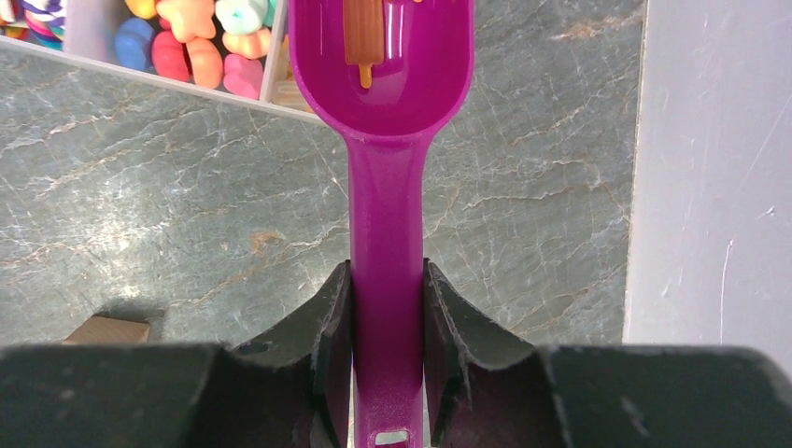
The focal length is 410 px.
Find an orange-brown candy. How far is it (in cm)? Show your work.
Position in the image: (362, 33)
Opposite edges: (345, 44), (384, 44)
Size in pixels = 384 − 345 = 39 px
Physical size ≈ 1.3 cm
Distance = focal length × physical size / size in pixels = 410 × 1.3 / 39 = 13.7 cm
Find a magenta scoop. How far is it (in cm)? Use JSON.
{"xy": [383, 65], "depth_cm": 13.3}
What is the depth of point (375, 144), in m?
0.121
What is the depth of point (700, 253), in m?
0.296
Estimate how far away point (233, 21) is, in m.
0.180
